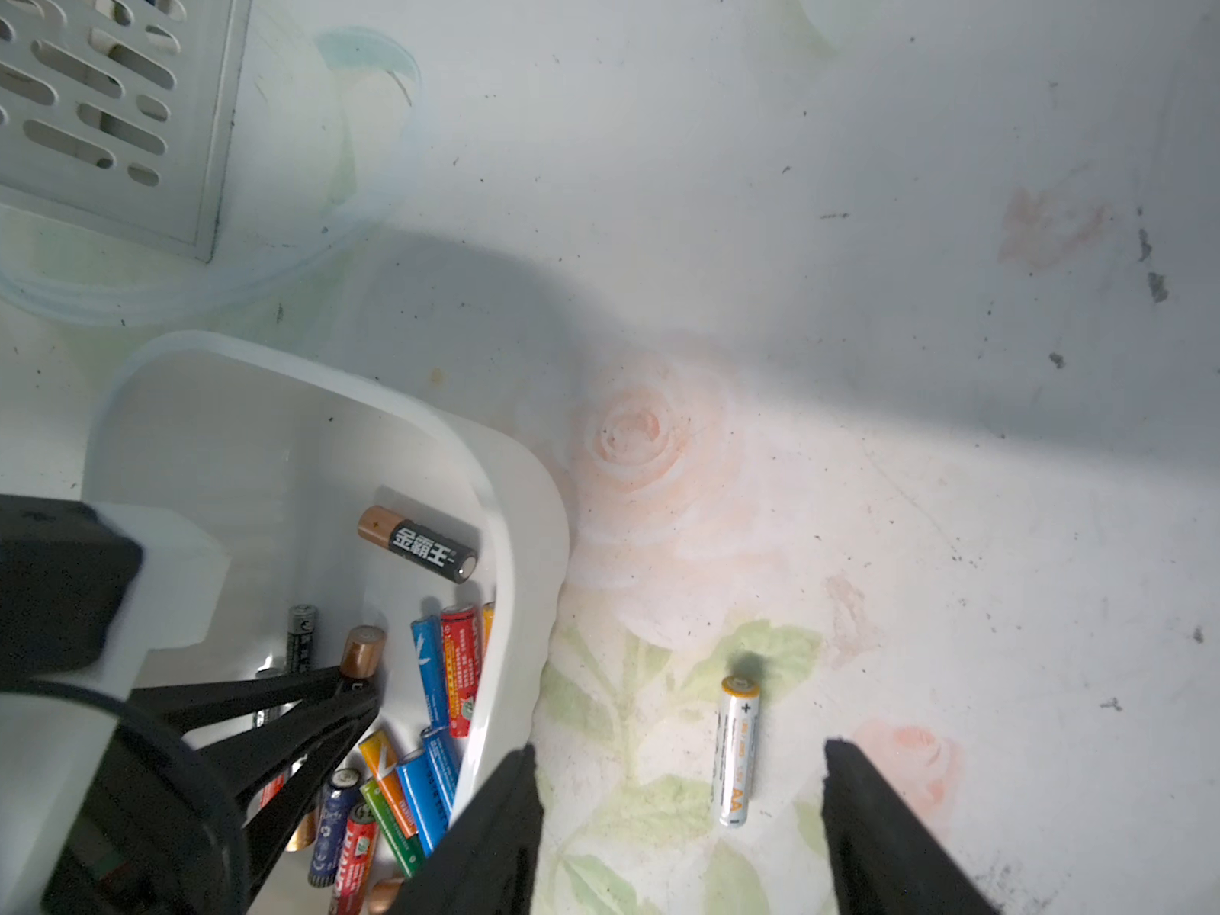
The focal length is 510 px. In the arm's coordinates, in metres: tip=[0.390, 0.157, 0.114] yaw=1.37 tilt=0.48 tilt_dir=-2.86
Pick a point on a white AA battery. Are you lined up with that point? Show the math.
White AA battery: pixel (740, 691)
Going straight down, the gripper lands at: (731, 601)
Error right in the image ≈ 0.005 m
Error up in the image ≈ -0.028 m
Image right, in the arm's axes = (cos(yaw), sin(yaw)) = (cos(1.37), sin(1.37)) = (0.199, 0.980)
Image up, in the arm's axes = (-sin(yaw), cos(yaw)) = (-0.980, 0.199)
Move = error right · image right + error up · image up = 0.005 · (0.199, 0.980) + (-0.028) · (-0.980, 0.199) = (0.028, -0.001) m
Goal = tip + move = (0.390, 0.157) + (0.028, -0.001) = (0.418, 0.156) m
Length of the move = √(0.028² + (-0.001)²) = 0.028 m
Lined up (within 0.02 m)? 0.028 ≥ 0.02, so no
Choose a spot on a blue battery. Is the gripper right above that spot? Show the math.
Blue battery: pixel (425, 627)
Going straight down, the gripper lands at: (731, 601)
Error right in the image ≈ -0.127 m
Error up in the image ≈ -0.017 m
Image right, in the arm's axes = (cos(yaw), sin(yaw)) = (cos(1.37), sin(1.37)) = (0.199, 0.980)
Image up, in the arm's axes = (-sin(yaw), cos(yaw)) = (-0.980, 0.199)
Move = error right · image right + error up · image up = -0.127 · (0.199, 0.980) + (-0.017) · (-0.980, 0.199) = (-0.009, -0.128) m
Goal = tip + move = (0.390, 0.157) + (-0.009, -0.128) = (0.381, 0.029) m
Length of the move = √((-0.009)² + (-0.128)²) = 0.128 m
Lined up (within 0.02 m)? 0.128 ≥ 0.02, so no
